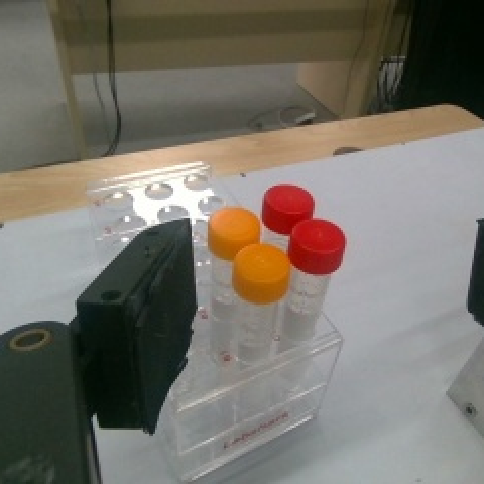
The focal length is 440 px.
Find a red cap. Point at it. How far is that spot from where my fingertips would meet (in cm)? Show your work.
Where the fingertips would meet: pixel (327, 249), depth ~ 11.2 cm
Red cap: pixel (315, 243), depth ~ 15.8 cm
Ahead = object depth - fingertip depth = 15.8 - 11.2 = 4.6 cm
Right of the fingertips ~ 0.0 cm
Down from the fingertips ~ -0.2 cm
Distance = sqrt(ahead**2 + right**2 + down**2) = sqrt(4.6**2 + 0.0**2 + (-0.2)**2) = 4.6 cm
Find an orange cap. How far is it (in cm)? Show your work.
Location: (263, 267)
Edges: (261, 245), (261, 303)
Span in the image = 303 - 245 = 58 px
Real span ~ 2.1 cm
Distance from the camera = focal length * real span / span in the image = 440 * 2.1 / 58 = 15.9 cm
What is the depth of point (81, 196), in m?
0.391
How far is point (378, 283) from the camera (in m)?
0.325
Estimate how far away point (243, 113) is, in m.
2.029
